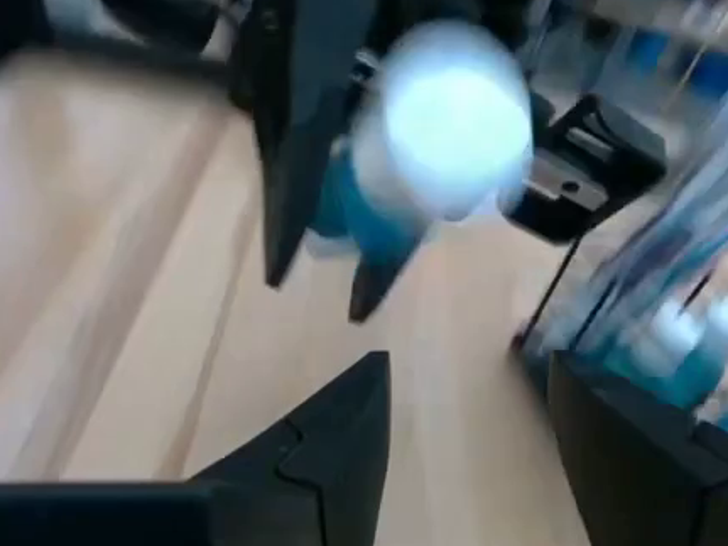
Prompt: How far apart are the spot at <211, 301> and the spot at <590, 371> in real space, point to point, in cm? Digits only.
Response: 27.7

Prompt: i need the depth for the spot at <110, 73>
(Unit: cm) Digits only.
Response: 52.5

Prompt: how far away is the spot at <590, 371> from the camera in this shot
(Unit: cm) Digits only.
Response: 8.9

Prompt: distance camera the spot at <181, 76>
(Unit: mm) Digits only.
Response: 530

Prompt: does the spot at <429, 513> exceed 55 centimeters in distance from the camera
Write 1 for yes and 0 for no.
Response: 0

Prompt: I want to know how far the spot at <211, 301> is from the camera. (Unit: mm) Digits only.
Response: 335

